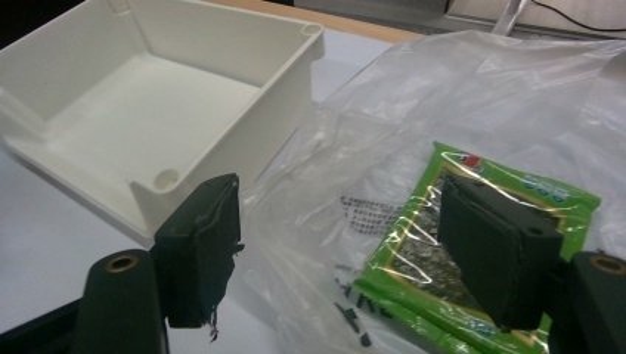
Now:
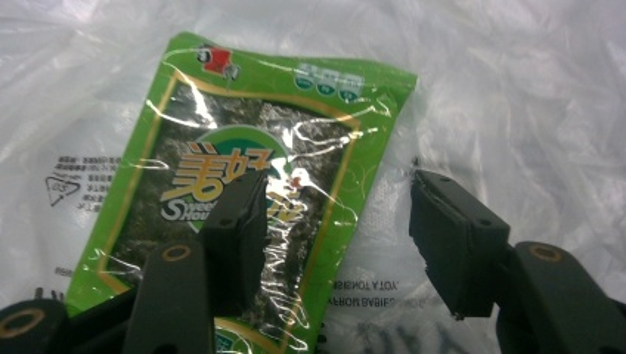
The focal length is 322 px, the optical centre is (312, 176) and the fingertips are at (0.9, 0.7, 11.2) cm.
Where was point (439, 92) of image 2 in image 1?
[616, 211]
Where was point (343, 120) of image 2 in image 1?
[551, 211]
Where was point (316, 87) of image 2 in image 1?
[536, 190]
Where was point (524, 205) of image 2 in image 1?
out of view
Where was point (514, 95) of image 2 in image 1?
out of view
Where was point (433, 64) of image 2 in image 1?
[606, 194]
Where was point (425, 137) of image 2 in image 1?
[609, 236]
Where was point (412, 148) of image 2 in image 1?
[597, 240]
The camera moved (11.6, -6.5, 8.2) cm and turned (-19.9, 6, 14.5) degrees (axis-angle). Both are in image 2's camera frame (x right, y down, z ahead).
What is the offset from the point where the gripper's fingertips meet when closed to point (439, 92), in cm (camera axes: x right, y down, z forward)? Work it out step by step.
Same point in image 1: (616, 211)
Lens distortion: small
With the camera's turn undone = (616, 211) rotated by (19.9, -6, -14.5) degrees = (559, 28)
Disparity in x = 559 - 439 = 120 px
Pixels from centre = 559 - 312 = 247 px
Depth = (focal length · move right - pixels from centre · move ahead) / disparity = (322 · 11.6 - 247 · 8.2) / 120 = (3735.2 - 2025.4) / 120 = 1709.8 / 120 = 14.2 cm
Right of the camera = (x - centre x) · depth / focal length = (439 - 312) · 14.2 / 322 = 5.6 cm
Down from the camera = (y - centre y) · depth / focal length = (92 - 176) · 14.2 / 322 = -3.7 cm
From the fingertips = (right, down, depth) - fingertips = (5.6, -3.7, 14.2) - (0.9, 0.7, 11.2) = (4.7, -4.4, 3.0) cm
Would closing now pinch that exact spot? no
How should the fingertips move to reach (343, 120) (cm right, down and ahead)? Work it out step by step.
Same point in image 1: (551, 211)
Lens distortion: small
With the camera's turn undone = (551, 211) rotated by (19.9, -6, -14.5) degrees = (500, 43)
Disparity in x = 500 - 343 = 157 px
Pixels from centre = 500 - 312 = 188 px
Depth = (focal length · move right - pixels from centre · move ahead) / disparity = (322 · 11.6 - 188 · 8.2) / 157 = (3735.2 - 1541.6) / 157 = 2193.6 / 157 = 14.0 cm
Right of the camera = (x - centre x) · depth / focal length = (343 - 312) · 14.0 / 322 = 1.3 cm
Down from the camera = (y - centre y) · depth / focal length = (120 - 176) · 14.0 / 322 = -2.4 cm
From the fingertips = (right, down, depth) - fingertips = (1.3, -2.4, 14.0) - (0.9, 0.7, 11.2) = (0.4, -3.1, 2.8) cm
Would closing now pinch that exact spot? no
